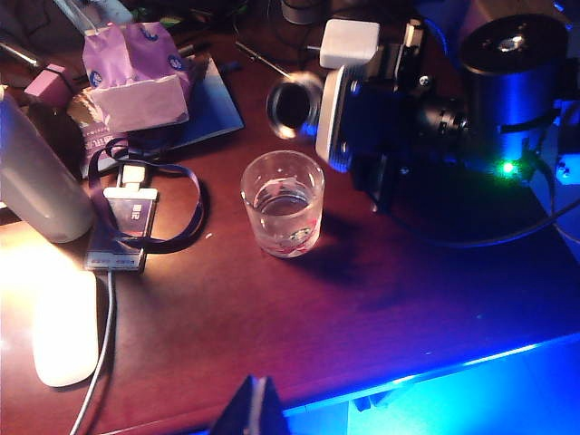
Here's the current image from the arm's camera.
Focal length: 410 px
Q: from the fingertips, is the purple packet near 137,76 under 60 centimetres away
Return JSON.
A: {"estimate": true}
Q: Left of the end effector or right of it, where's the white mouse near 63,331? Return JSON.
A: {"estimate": "left"}
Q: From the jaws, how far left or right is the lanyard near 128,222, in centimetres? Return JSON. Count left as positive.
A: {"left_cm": 18.5}
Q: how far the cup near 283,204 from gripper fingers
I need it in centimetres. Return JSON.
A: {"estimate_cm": 35.4}
